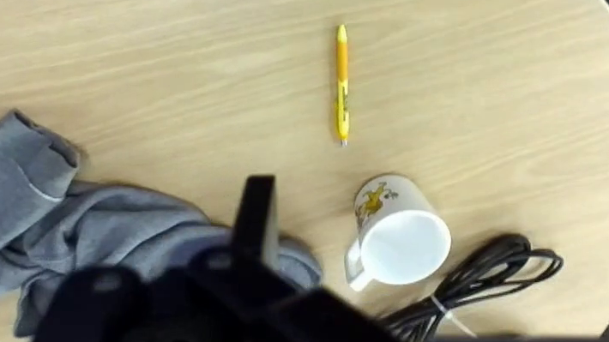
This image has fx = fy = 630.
Quick check: width of the white cup? Roughly is fine.
9 cm

The white cup — depth? Roughly is fine.
67 cm

